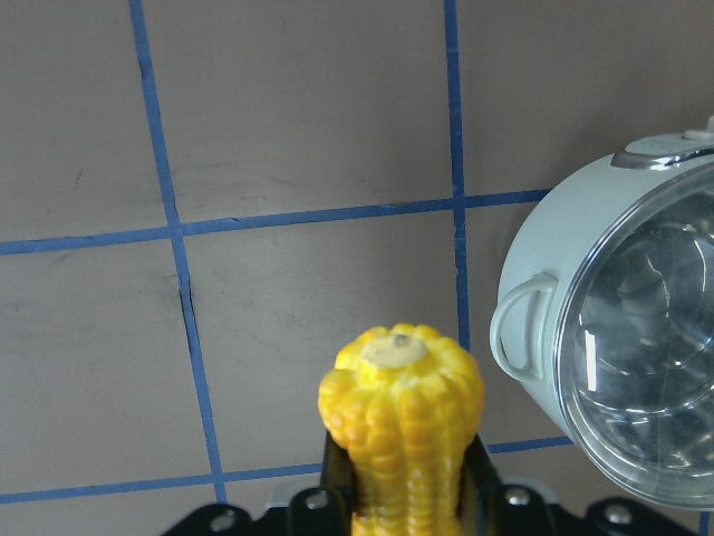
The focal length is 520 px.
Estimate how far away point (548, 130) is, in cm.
42.7
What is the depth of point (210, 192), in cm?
42.7
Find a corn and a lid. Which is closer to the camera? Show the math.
Corn: at (399, 399), depth ≈ 12.8 cm
Lid: at (636, 323), depth ≈ 42.0 cm
Comparison: 12.8 < 42.0
Closer to the camera: corn
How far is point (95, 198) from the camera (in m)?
0.424
